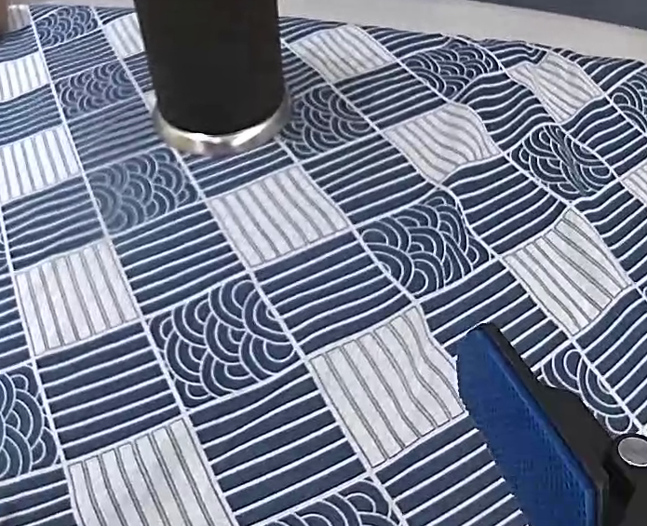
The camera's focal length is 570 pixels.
Of the two, the spot at pixel (399, 192) and the spot at pixel (367, 353), which is closest to the camera?
Options: the spot at pixel (399, 192) | the spot at pixel (367, 353)
=> the spot at pixel (367, 353)
Report the depth difference of the spot at pixel (585, 176) with respect to the spot at pixel (28, 494).
Options: 7.7 cm | 14.8 cm
=> 14.8 cm
What's the depth to the spot at pixel (101, 172)?
Options: 42.2 cm | 23.3 cm
=> 42.2 cm
